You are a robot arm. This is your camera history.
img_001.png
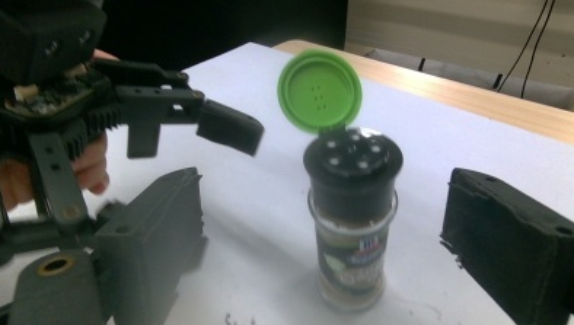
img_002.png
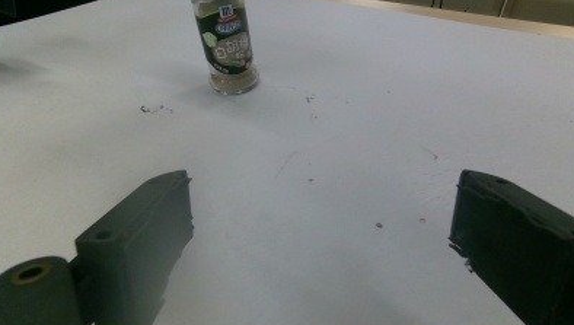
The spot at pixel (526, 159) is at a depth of 18.2 cm.
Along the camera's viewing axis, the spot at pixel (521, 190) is 7.7 cm out.
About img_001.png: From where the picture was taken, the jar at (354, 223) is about 13.6 cm away.
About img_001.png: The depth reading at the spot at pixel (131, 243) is 6.3 cm.
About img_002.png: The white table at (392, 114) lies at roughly 22.5 cm from the camera.
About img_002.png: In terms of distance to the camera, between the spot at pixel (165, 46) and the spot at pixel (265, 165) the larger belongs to the spot at pixel (165, 46).
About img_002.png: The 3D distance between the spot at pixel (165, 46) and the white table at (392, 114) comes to 26.2 cm.
